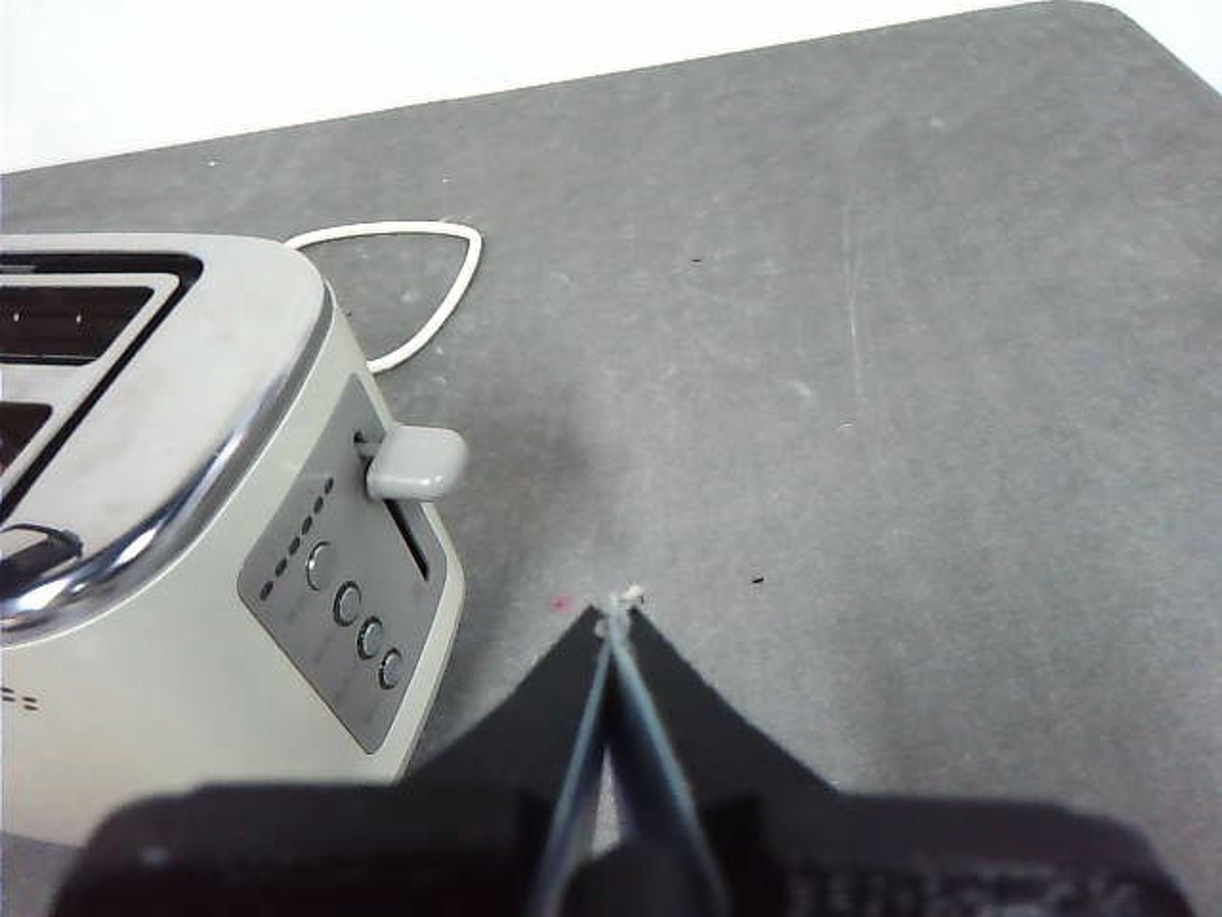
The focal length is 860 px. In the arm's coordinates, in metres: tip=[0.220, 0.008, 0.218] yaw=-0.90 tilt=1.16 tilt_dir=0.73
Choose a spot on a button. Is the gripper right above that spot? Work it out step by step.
Button: at (348, 604)
Where the gripper would land: below the picture
Offset right in the picture ≈ -0.101 m
Offset up in the picture ≈ 0.083 m
Picture right, in the arm's axes = (cos(yaw), sin(yaw)) = (cos(-0.90), sin(-0.90)) = (0.622, -0.783)
Picture up, in the arm's axes = (-sin(yaw), cos(yaw)) = (0.783, 0.622)
Move = offset right * picture right + offset up * picture up = -0.101 * (0.622, -0.783) + 0.083 * (0.783, 0.622) = (0.002, 0.131) m
New position = tip + move = (0.220, 0.008) + (0.002, 0.131) = (0.222, 0.139) m
Distance to move = sqrt(0.002^2 + 0.131^2) = 0.131 m
Lined up (within 0.02 m)? 0.131 >= 0.02, so no
